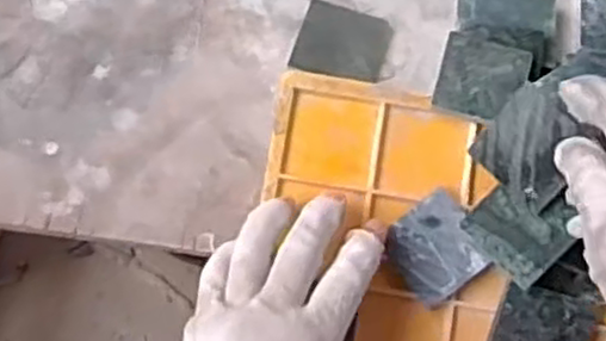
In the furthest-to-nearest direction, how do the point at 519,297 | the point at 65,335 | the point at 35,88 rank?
the point at 65,335, the point at 35,88, the point at 519,297

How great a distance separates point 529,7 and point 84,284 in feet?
2.08

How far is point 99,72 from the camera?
491mm

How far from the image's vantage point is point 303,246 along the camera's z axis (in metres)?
0.41

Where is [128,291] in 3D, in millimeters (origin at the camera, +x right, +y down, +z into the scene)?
(-197, 137, 940)

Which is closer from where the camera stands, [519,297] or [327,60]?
[519,297]

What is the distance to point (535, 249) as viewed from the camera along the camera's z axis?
427 millimetres

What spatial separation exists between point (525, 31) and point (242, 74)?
6.53 inches

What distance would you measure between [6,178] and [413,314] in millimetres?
241

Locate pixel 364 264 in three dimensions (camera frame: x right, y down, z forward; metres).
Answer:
(0.030, 0.046, 0.413)

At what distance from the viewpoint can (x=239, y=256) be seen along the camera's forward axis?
0.42 m

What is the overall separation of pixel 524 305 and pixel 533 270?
22 mm

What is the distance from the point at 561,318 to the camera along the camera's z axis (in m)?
0.44

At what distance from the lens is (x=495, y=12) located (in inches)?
19.56

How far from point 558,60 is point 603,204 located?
0.462ft

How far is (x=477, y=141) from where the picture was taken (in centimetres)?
44.4

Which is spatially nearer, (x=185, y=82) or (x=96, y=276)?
(x=185, y=82)

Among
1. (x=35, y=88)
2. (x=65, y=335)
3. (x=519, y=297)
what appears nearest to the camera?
(x=519, y=297)

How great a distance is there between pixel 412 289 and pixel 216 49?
7.16 inches

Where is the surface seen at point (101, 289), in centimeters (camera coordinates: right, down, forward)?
(-22.8, 13.5, 94.6)

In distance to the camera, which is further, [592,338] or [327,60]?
[327,60]

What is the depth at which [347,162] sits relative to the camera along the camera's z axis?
1.532 ft

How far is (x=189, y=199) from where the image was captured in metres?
0.47
